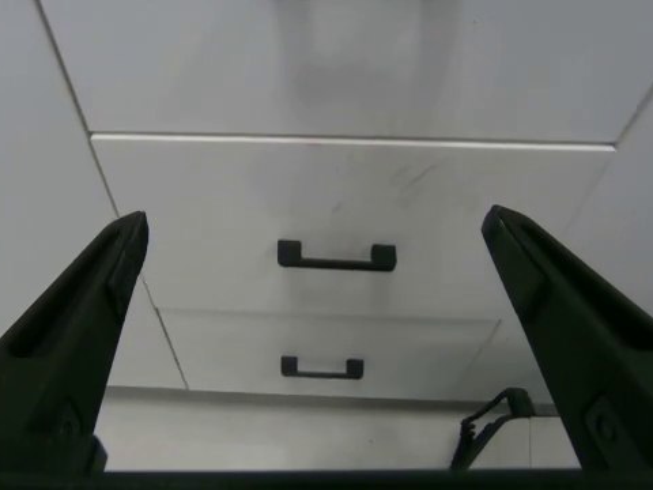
Seen from the camera, the point at (104, 109) lies at a depth of 281 mm.
The camera is separated from the point at (638, 436) by 78 mm.
The front-to-back separation from the point at (548, 255) back to the point at (649, 21) is 145 mm.
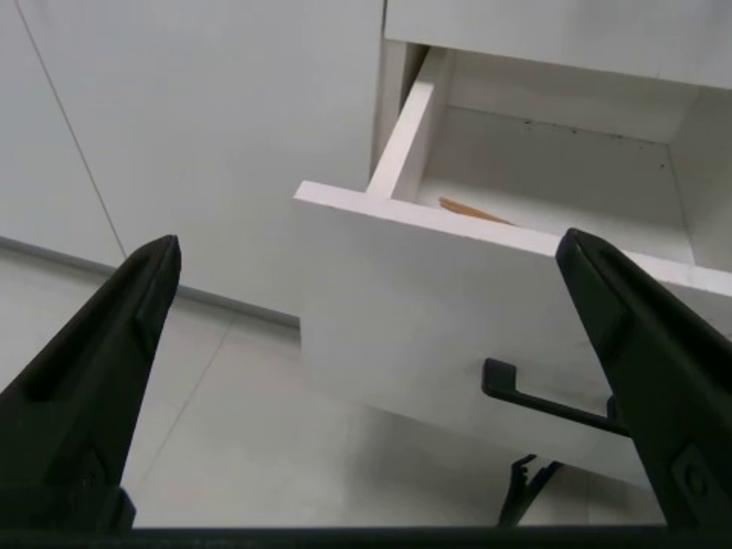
Seen from the camera, the point at (435, 316) lies at a depth of 310 mm.
The camera is separated from the point at (415, 363) by 356 mm.
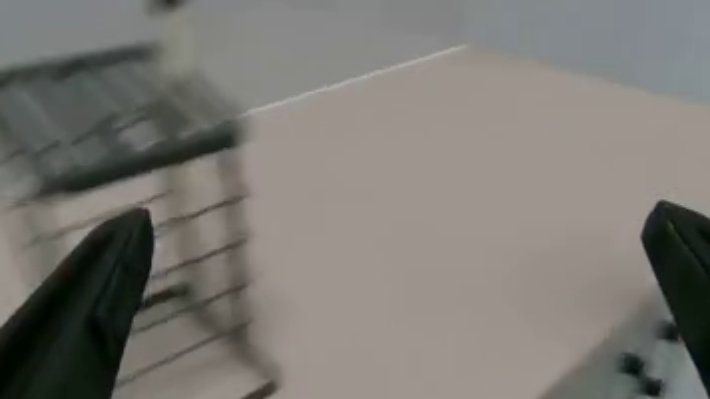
Seen from the camera, the point at (38, 134) lies at a depth of 338 mm.
The camera is separated from the point at (30, 96) by 373 mm.
